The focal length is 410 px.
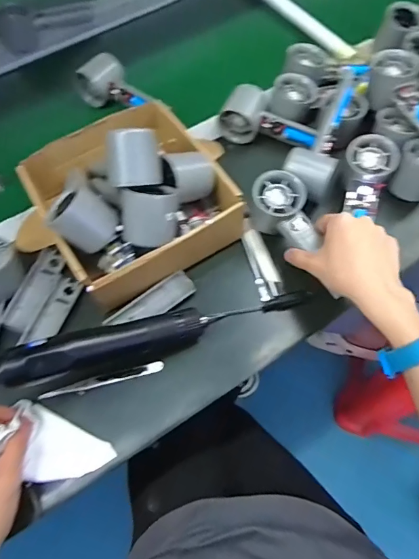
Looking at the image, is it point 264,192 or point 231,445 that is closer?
point 264,192

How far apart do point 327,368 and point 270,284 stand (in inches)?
28.39

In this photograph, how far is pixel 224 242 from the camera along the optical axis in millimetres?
488

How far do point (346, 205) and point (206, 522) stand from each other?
16.08 inches

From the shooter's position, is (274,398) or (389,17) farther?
(274,398)

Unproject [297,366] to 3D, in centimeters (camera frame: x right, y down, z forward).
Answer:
(24.6, 24.2, 113.2)

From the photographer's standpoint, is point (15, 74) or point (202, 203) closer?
point (202, 203)

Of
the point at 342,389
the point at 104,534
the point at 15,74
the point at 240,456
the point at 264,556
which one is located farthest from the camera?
the point at 342,389

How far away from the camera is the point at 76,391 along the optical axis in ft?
1.405

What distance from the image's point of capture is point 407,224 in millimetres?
532

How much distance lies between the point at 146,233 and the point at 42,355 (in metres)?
0.154

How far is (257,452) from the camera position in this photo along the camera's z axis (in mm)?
582

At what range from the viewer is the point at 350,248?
385mm

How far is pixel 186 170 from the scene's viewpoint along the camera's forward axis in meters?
0.442

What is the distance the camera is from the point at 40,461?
0.399 m

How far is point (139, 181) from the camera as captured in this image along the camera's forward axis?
42.9 centimetres

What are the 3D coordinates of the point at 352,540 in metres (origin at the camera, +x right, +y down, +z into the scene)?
(0.162, 0.296, 0.463)

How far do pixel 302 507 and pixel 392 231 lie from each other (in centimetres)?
36.4

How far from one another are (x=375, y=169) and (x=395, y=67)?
0.145 m

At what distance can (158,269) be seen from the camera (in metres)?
0.454

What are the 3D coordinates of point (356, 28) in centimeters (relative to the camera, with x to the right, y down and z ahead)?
(38.6, -65.7, 106.5)

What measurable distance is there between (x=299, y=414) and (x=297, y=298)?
763 millimetres

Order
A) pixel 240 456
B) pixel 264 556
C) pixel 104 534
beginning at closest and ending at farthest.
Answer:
pixel 264 556
pixel 104 534
pixel 240 456
